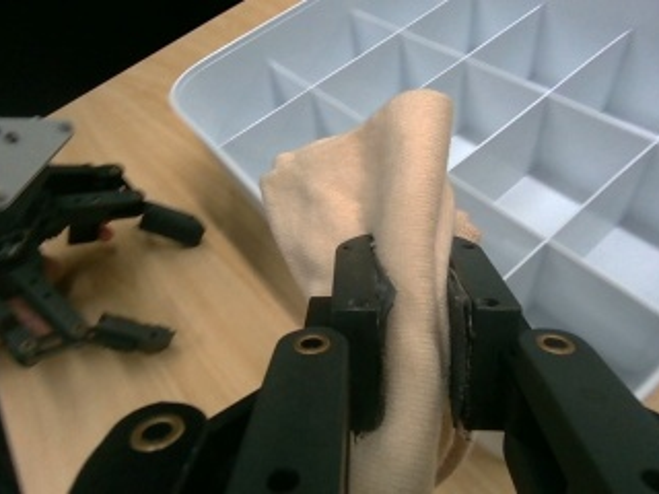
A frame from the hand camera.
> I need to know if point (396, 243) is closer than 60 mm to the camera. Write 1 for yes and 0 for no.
0
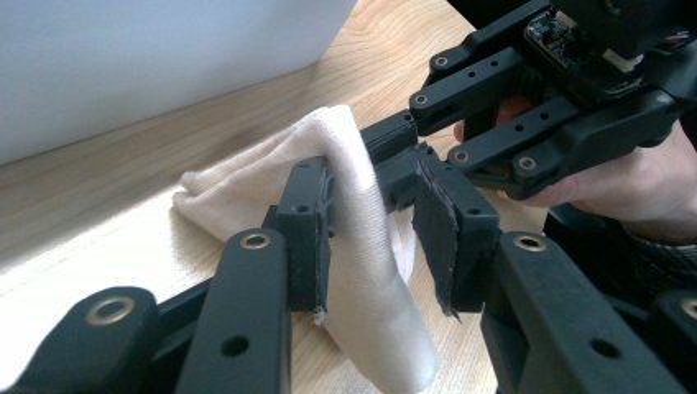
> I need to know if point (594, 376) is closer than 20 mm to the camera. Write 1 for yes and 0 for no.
0
